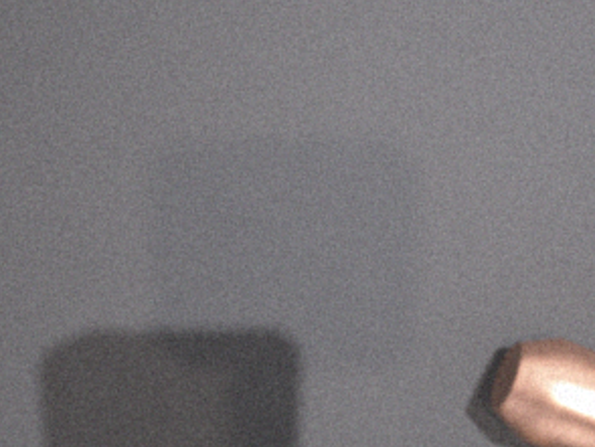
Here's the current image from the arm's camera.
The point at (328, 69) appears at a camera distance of 0.12 m.
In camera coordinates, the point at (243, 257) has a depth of 0.12 m.
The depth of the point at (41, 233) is 0.13 m.
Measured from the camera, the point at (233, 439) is 0.13 m away.
